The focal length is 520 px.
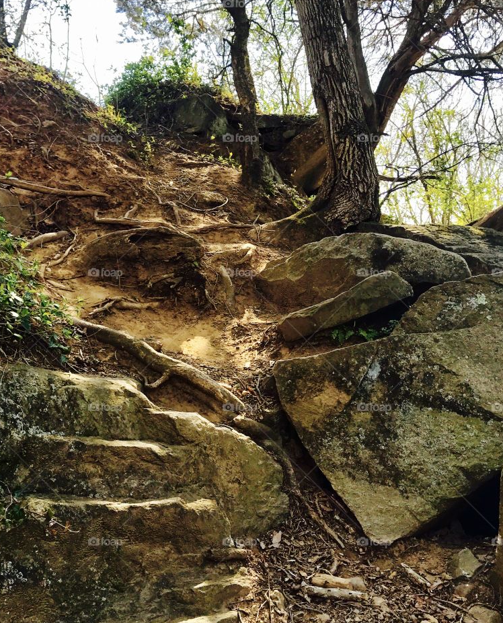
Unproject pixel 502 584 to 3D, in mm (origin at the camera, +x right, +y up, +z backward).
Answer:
(1733, -1891, -3601)

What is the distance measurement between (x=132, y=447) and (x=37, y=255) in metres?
3.72

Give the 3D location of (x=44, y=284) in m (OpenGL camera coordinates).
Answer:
(-2.18, 0.29, -5.41)

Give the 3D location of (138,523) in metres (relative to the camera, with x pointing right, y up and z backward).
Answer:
(-0.79, -1.48, -3.54)

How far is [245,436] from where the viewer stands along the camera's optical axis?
4636 millimetres

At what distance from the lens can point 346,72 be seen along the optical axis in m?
7.33

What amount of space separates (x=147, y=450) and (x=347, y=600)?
183 centimetres

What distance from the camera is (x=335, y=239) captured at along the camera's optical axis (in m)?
6.79

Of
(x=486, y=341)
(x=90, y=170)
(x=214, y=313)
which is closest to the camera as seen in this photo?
(x=486, y=341)

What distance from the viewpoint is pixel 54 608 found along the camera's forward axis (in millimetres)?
3041

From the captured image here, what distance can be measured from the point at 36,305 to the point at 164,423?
1.50 m

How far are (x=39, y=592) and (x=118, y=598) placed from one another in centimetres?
50

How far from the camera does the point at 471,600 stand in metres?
3.69

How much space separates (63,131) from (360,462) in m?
7.18

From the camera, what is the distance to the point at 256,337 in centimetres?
636

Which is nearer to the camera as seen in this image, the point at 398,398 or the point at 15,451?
the point at 15,451

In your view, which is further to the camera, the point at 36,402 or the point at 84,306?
the point at 84,306

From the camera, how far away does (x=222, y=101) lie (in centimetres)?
1192

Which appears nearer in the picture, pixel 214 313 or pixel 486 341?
pixel 486 341

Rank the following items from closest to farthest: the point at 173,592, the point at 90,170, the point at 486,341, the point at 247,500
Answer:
the point at 173,592 < the point at 247,500 < the point at 486,341 < the point at 90,170

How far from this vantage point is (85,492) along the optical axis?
3.59 metres

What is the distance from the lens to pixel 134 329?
6.07 m

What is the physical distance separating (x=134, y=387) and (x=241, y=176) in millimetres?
6520
